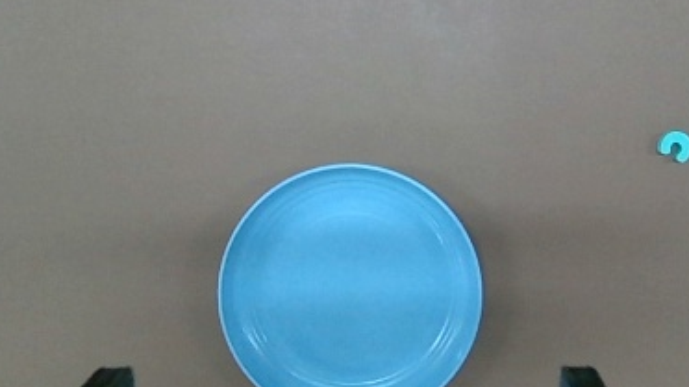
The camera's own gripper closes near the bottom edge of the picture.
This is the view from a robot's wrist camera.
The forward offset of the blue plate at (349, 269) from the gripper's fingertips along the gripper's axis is 0.383 m.
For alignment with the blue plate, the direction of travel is left.
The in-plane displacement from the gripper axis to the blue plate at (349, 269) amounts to 0.026 m to the left and 0.093 m down.
